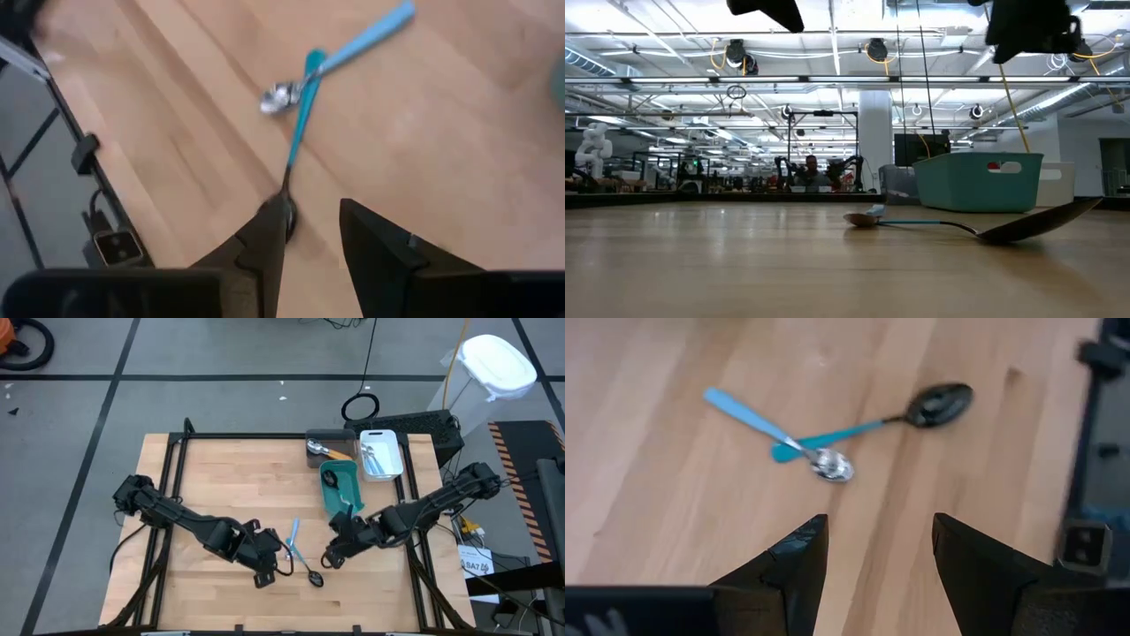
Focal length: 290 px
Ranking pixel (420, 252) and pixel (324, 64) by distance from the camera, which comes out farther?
pixel (324, 64)
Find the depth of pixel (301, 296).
10.5 inches
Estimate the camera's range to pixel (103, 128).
15.4 inches
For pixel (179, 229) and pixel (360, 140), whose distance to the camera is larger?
pixel (179, 229)
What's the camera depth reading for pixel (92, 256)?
12.0 inches
